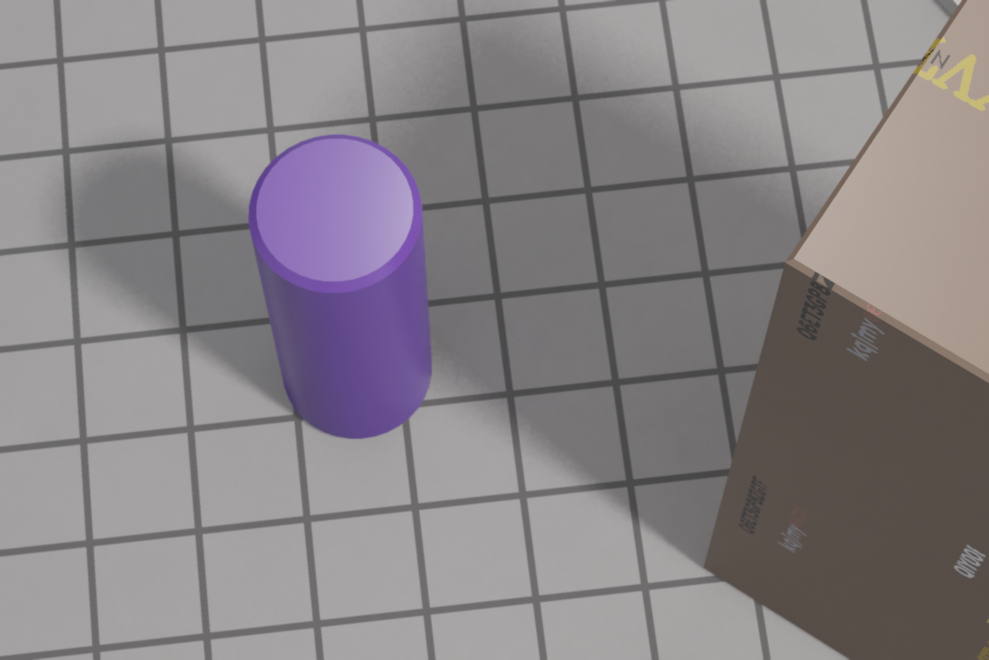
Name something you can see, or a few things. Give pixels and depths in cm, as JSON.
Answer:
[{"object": "cylinder", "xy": [344, 283], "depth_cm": 43.0}]

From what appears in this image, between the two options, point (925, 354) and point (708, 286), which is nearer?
point (925, 354)

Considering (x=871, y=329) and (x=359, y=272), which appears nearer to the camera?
(x=871, y=329)

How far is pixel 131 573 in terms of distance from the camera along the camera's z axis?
1.613 feet

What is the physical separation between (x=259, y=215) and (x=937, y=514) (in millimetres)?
124

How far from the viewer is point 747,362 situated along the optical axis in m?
0.508

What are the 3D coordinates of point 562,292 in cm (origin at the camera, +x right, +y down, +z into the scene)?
(1.4, -0.7, 51.3)

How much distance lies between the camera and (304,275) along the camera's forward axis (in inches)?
16.94

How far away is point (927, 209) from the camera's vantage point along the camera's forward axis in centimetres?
35.5

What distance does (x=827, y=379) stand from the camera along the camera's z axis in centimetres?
37.8

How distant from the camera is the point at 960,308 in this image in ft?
1.146

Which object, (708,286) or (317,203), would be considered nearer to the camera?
(317,203)

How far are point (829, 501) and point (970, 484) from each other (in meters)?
0.044

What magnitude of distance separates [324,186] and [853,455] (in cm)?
10.3

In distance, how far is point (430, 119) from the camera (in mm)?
527

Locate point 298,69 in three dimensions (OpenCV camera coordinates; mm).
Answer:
(-41, -54, 532)

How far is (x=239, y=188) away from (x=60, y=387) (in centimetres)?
5.5

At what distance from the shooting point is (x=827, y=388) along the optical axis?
0.381 metres
